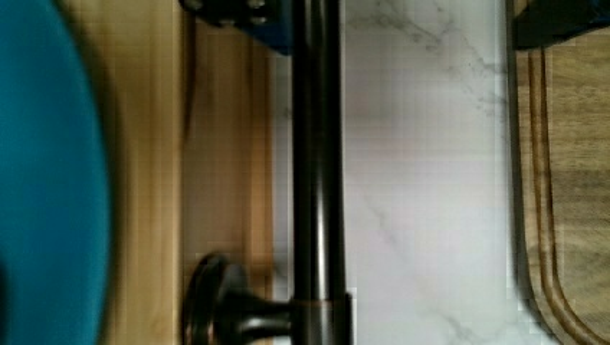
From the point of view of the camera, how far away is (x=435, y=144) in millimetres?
260

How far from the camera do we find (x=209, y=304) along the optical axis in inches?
6.53

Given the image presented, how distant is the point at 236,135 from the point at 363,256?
0.104 metres

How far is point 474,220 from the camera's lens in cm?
25.2

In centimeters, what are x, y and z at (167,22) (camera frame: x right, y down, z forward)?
(-4.9, -5.0, 15.2)

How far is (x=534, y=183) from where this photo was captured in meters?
0.234

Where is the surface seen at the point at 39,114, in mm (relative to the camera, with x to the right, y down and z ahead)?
(-87, -17, 142)

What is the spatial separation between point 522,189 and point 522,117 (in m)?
0.038

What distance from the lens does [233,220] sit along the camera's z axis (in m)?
0.218

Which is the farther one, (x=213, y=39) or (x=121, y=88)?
(x=213, y=39)

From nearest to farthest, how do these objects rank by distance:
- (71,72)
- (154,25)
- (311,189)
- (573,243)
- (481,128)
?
(71,72) → (154,25) → (311,189) → (573,243) → (481,128)

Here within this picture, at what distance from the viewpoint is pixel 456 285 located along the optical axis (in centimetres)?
25.1

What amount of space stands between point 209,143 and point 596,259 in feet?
0.656

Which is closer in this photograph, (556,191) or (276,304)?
(276,304)

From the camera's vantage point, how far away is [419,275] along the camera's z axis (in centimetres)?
25.5

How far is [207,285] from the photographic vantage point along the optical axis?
0.170 metres

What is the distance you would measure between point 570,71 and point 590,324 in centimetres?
13.1

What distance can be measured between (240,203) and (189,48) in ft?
0.298

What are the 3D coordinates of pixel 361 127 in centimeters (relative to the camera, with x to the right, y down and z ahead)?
(3.0, -2.5, 26.9)

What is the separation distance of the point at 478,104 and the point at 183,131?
0.176 metres

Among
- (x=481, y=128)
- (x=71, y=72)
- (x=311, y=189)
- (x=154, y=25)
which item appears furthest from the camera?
(x=481, y=128)

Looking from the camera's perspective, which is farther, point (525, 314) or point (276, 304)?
point (525, 314)

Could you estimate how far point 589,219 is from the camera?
22.8 centimetres
